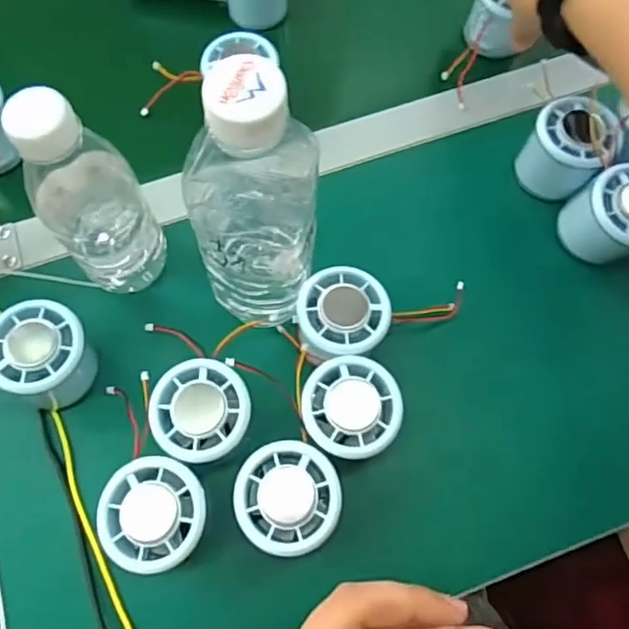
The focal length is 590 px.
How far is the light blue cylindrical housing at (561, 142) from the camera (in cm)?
42.9
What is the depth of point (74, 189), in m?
0.323
